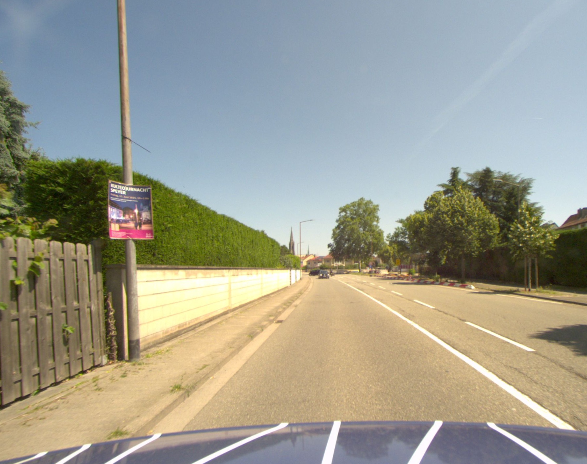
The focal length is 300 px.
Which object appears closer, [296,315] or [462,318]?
[462,318]

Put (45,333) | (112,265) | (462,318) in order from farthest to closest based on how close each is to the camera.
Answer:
1. (462,318)
2. (112,265)
3. (45,333)

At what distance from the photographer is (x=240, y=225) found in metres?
14.8

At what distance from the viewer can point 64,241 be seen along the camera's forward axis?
6.53 m

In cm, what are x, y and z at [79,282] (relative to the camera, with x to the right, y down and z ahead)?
(-303, 76, 479)

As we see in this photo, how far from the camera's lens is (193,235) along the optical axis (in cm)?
993

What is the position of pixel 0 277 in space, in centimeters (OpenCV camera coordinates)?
(-312, 53, 374)

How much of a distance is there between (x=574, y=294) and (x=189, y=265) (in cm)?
1542

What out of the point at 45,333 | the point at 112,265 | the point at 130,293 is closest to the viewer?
the point at 45,333

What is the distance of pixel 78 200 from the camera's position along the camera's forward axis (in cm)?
652

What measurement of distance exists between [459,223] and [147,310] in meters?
25.8

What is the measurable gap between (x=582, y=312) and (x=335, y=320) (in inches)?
291

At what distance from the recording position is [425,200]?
38.5 metres

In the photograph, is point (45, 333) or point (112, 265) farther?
point (112, 265)

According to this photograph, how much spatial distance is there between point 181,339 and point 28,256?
3.71m

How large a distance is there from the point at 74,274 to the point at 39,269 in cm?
50

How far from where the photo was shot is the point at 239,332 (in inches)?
305

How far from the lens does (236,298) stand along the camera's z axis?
36.7 feet

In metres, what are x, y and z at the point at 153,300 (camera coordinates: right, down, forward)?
(-2.62, 1.35, 6.11)

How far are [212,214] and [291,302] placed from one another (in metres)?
5.62

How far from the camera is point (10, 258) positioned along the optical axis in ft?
12.7

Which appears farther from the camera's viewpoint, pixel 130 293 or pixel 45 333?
pixel 130 293

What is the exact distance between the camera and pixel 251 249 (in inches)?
642
